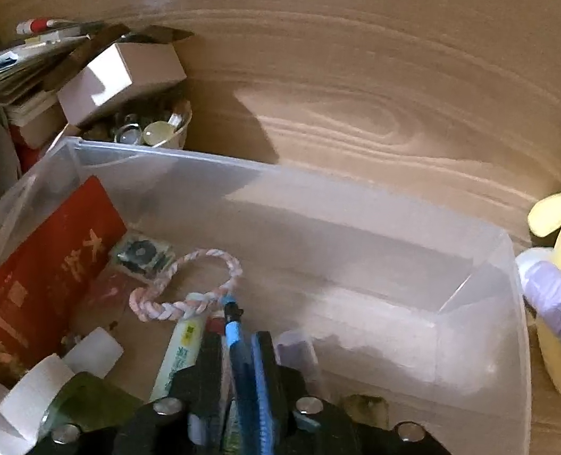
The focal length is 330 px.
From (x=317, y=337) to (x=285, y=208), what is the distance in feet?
0.24

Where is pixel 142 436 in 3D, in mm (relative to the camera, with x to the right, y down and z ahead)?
(-29, 46, 57)

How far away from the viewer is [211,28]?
0.21 m

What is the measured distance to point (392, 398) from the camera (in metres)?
0.15

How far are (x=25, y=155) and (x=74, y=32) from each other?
0.366 feet

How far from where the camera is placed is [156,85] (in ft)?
0.68

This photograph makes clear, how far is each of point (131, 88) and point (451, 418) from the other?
274mm

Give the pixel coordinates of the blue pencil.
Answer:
(254, 435)

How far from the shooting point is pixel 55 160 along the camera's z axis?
16.1cm

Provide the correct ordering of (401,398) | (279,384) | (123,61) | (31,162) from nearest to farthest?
(279,384), (401,398), (123,61), (31,162)

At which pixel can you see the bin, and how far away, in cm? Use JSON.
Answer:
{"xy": [477, 282], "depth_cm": 15.0}

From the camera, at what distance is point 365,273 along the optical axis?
18.3 cm

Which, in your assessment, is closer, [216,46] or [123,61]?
[123,61]

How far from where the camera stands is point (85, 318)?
163 millimetres

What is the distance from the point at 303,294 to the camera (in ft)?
0.64

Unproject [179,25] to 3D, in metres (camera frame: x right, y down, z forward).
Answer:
(-0.071, -0.160, 0.212)

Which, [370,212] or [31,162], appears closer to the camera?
[370,212]

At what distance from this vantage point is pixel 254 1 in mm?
189

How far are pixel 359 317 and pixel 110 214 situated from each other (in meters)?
0.17
